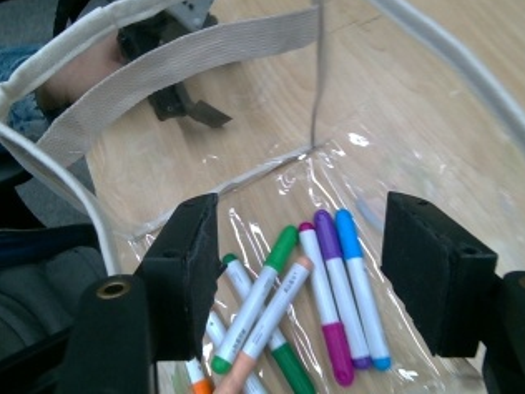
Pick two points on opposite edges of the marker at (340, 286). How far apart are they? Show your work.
Real size ~ 13.3 cm
Edges: (319, 210), (363, 368)
Apparent size = sqrt((363 - 319)**2 + (368 - 210)**2) = 164 px
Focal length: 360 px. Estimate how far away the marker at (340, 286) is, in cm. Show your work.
Depth = focal length * real size / apparent size = 360 * 13.3 / 164 = 29.2 cm
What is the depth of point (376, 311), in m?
0.292
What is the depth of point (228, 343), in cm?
28.9
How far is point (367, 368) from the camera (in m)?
0.289
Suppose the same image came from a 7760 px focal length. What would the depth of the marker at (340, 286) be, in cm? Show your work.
Depth = focal length * real size / apparent size = 7760 * 13.3 / 164 = 629.3 cm
